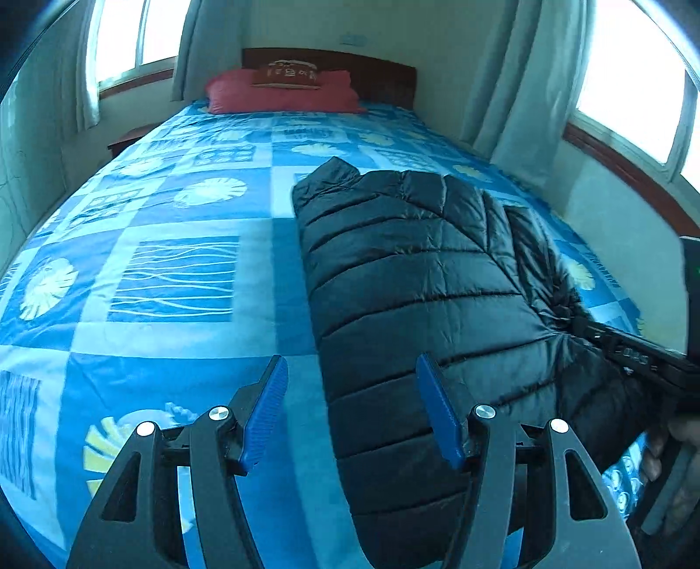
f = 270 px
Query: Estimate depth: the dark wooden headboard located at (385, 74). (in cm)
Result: 134.8cm
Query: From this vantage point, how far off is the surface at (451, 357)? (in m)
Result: 0.143m
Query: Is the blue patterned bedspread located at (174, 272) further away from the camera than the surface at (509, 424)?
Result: Yes
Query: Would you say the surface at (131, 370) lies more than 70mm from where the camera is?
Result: Yes
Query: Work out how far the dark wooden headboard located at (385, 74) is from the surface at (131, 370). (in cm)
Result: 197.2cm
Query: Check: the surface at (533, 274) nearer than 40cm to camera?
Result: Yes
